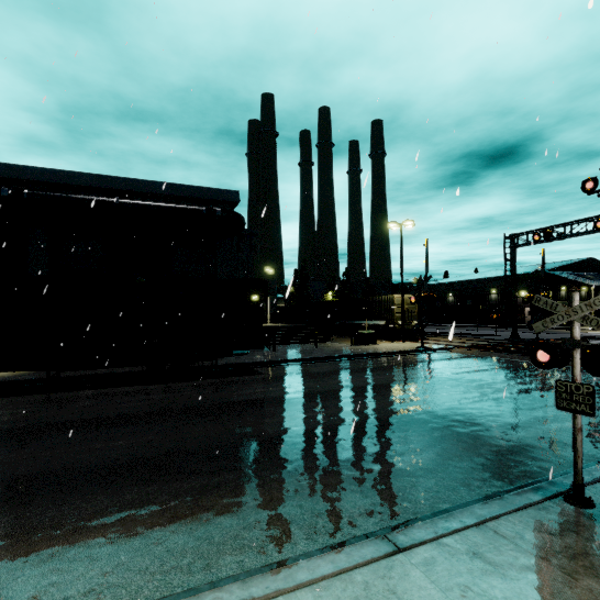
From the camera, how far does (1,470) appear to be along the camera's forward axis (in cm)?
666

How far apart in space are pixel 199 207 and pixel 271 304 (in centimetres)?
1868

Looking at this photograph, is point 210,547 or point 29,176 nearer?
point 210,547

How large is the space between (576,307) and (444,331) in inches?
1634

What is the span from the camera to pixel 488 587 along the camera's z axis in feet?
10.6

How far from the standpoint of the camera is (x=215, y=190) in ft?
73.9

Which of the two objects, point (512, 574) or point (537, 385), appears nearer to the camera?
point (512, 574)

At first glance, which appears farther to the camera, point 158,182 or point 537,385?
point 158,182

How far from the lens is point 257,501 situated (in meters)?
5.33

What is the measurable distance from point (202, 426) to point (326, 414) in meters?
3.40

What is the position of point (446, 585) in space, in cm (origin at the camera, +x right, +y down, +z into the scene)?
(141, 275, 326)

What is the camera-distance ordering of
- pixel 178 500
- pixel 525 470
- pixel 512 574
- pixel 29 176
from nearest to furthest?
pixel 512 574 < pixel 178 500 < pixel 525 470 < pixel 29 176

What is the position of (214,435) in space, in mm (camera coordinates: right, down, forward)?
(-2048, 3292, 8347)

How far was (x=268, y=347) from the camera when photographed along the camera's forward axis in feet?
90.7

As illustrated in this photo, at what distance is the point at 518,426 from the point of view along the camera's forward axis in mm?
8477

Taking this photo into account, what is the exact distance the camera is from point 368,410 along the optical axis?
402 inches

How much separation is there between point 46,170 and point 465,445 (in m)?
22.9

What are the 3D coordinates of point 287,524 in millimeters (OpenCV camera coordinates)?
(-173, 3104, 4714)

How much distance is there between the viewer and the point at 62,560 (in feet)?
13.5

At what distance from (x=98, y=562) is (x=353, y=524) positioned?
3.18 metres

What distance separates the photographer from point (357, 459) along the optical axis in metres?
6.78

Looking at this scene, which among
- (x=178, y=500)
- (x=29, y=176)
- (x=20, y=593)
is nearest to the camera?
(x=20, y=593)

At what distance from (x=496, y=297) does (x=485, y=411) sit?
5457 cm
